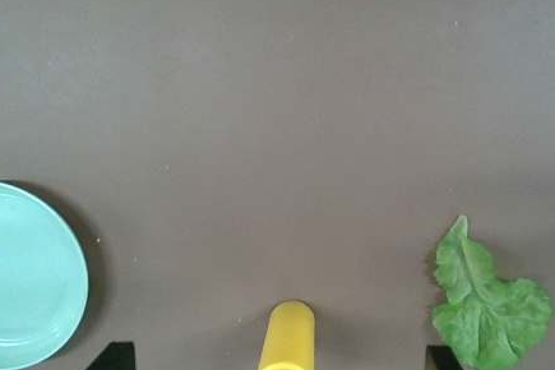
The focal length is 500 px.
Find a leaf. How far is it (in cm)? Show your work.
Pixel: (489, 309)
Endpoints: (435, 263), (528, 350)
Apparent size = √((528 - 435)² + (350 - 263)²) = 127 px
Physical size ≈ 13.7 cm
Distance from the camera = focal length · physical size / apparent size = 500 · 13.7 / 127 = 53.9 cm
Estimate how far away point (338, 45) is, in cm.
47.7
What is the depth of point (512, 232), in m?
0.503
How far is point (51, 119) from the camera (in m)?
0.489
